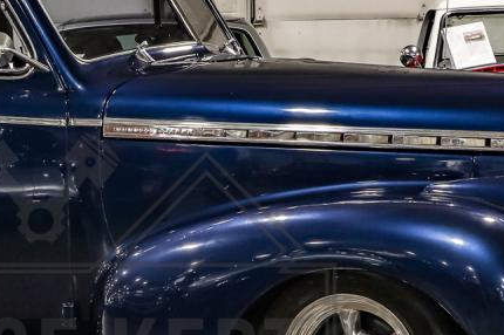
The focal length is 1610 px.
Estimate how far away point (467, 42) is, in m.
7.52
